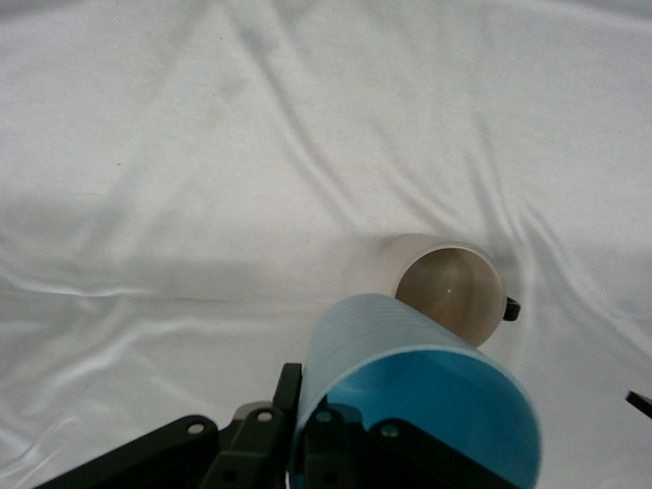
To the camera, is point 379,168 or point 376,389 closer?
point 376,389

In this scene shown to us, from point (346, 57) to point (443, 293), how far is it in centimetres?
23.6

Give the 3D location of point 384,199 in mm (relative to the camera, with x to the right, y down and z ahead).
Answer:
(52, -47, 371)

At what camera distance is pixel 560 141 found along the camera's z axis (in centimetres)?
37.8

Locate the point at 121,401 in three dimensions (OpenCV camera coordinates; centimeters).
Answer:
(-20.1, 14.8, 37.9)

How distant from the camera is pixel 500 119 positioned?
1.211 ft

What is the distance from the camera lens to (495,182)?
14.89 inches

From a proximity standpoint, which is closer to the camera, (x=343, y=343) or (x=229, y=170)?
(x=343, y=343)

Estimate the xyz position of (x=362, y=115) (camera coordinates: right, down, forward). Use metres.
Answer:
(0.030, -0.121, 0.357)

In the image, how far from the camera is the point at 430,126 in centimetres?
36.4

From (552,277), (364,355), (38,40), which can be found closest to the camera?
(364,355)

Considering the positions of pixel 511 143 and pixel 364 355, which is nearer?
pixel 364 355

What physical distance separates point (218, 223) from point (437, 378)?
246 mm

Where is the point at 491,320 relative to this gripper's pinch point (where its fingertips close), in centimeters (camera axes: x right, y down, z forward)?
(14.6, -0.2, 16.6)

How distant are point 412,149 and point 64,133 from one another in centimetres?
30.6

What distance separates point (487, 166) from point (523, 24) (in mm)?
130

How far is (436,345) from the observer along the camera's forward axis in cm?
12.1

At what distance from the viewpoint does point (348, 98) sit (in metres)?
0.353

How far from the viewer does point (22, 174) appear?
0.339 metres

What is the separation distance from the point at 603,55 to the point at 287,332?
39.8 cm

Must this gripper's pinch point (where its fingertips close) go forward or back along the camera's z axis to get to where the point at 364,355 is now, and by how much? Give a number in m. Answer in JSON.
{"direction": "back", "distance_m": 0.042}

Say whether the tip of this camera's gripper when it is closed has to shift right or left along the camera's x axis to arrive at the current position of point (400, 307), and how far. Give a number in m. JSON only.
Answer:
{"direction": "right", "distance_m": 0.043}

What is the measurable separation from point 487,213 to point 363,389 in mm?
248

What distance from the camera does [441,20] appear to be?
35.0 cm

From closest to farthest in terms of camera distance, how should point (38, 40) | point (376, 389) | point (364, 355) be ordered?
point (364, 355) < point (376, 389) < point (38, 40)

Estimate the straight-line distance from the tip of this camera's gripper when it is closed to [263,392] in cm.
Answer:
24.7

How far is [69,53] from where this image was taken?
32.7 centimetres
